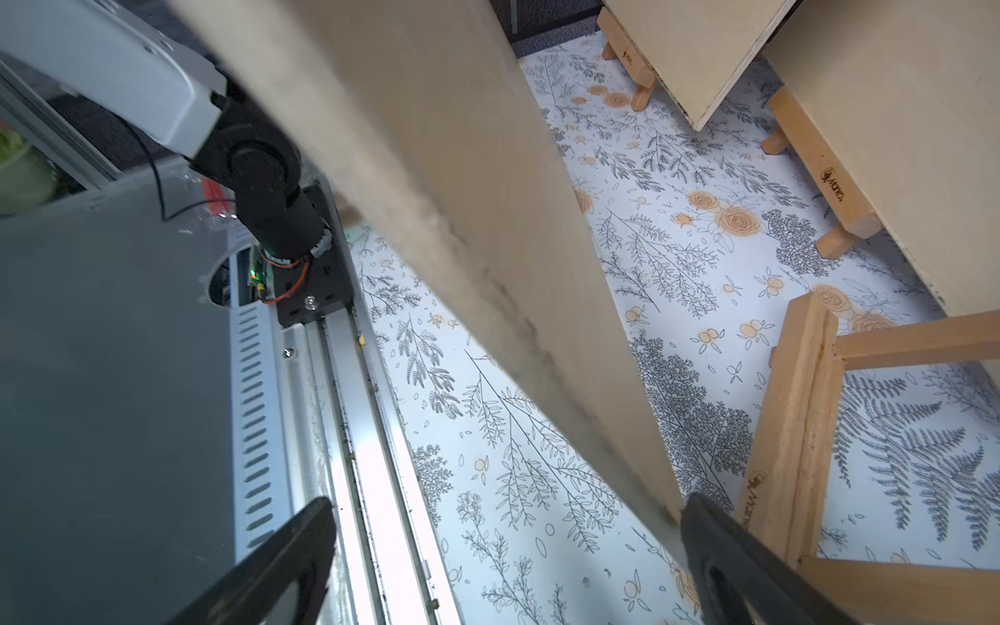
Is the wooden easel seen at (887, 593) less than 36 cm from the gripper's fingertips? yes
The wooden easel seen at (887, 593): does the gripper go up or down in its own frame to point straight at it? down
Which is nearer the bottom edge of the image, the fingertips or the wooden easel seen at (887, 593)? the wooden easel seen at (887, 593)
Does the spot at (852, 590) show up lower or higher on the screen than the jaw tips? lower
